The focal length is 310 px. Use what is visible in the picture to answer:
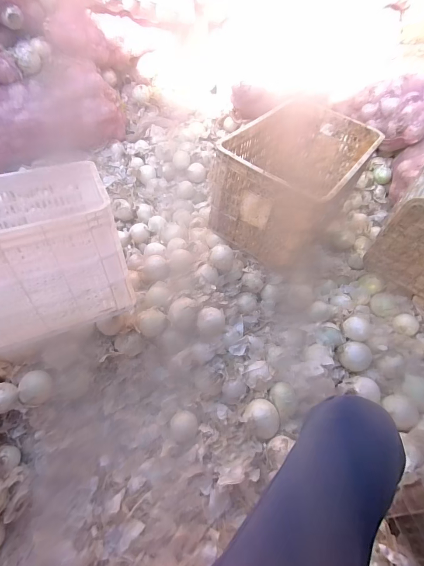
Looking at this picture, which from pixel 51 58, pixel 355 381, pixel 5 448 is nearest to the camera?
pixel 5 448

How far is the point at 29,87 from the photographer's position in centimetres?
117.2

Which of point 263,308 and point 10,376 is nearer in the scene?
point 10,376

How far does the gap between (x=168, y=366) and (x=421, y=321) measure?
2.787ft

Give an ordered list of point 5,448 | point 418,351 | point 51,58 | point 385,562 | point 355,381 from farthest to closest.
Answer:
point 51,58
point 418,351
point 355,381
point 5,448
point 385,562

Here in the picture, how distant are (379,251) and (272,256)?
0.379 metres

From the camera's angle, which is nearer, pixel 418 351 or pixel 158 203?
pixel 418 351

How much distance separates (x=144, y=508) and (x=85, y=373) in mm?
354

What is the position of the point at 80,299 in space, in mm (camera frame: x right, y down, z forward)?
(-315, 40, 748)

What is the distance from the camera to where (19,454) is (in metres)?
0.742

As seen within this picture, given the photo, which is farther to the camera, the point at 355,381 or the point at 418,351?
the point at 418,351

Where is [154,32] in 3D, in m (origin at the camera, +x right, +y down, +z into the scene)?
(-0.250, -1.100, 1.363)

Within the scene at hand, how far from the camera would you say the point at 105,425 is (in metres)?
0.820

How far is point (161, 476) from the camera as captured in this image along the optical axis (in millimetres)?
742

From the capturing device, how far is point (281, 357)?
2.945ft

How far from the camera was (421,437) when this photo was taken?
76.3 cm

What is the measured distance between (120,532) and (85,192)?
33.70 inches

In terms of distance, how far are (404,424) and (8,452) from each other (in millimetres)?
968

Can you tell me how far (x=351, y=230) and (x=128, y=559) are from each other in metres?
1.251

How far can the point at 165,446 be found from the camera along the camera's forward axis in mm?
788

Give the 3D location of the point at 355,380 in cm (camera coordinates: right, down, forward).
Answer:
(40.9, 27.7, 87.6)

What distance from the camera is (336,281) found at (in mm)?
1097

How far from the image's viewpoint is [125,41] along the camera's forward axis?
1.303 m
